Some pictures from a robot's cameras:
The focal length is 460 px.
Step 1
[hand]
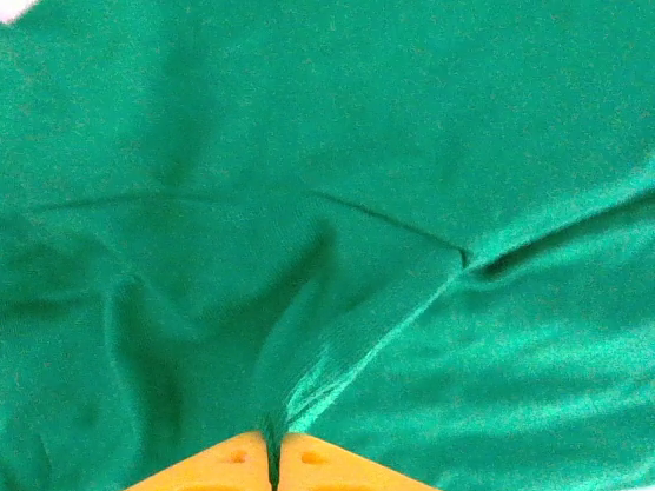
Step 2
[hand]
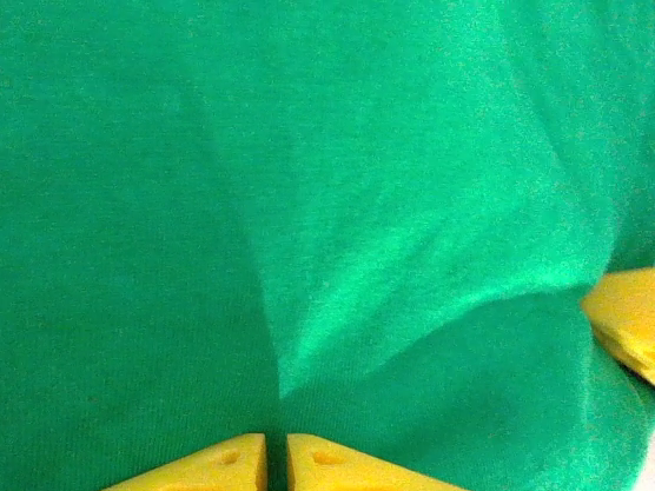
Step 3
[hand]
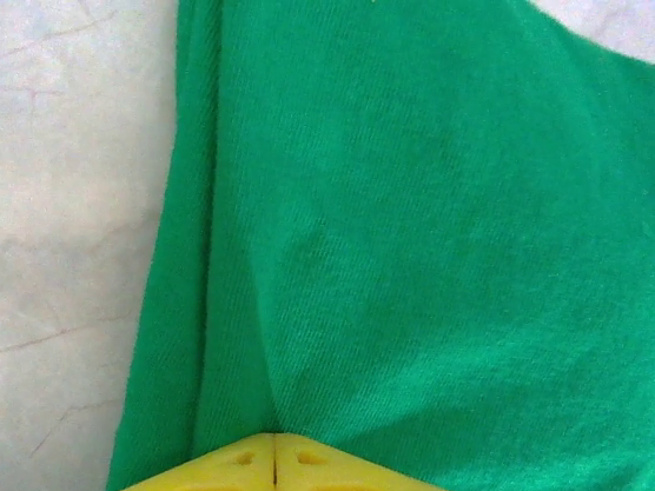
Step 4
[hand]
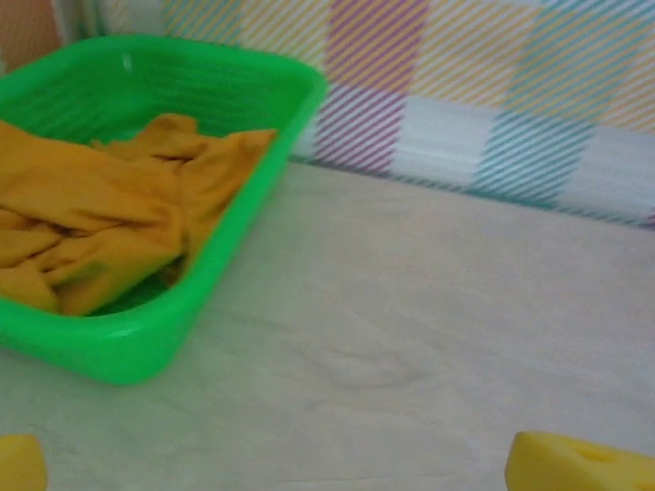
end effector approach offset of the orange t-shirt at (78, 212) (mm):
260
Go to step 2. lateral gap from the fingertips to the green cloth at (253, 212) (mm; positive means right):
-4
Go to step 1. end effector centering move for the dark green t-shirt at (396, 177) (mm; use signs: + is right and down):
41, -37
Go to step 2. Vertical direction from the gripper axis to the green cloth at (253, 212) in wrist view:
up
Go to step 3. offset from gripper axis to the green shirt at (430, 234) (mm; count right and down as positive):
36, -36
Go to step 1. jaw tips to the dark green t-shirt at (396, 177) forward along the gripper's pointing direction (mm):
84
